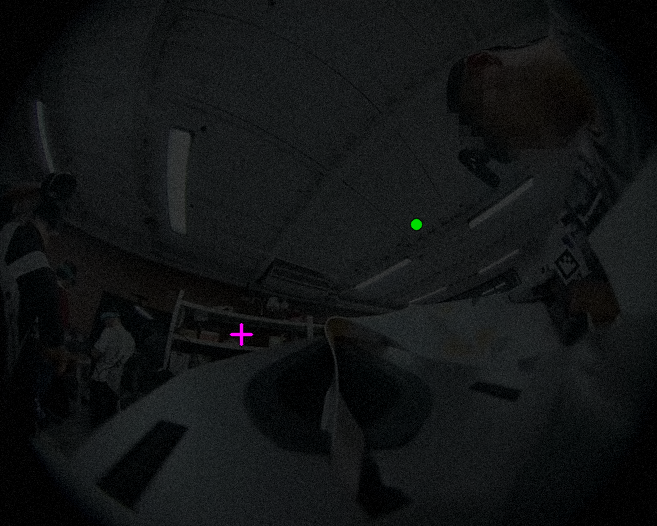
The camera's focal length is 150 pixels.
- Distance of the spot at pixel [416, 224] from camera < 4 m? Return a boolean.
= True
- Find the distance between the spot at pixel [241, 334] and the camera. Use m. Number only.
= 2.2
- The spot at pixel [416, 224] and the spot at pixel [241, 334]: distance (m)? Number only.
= 3.3
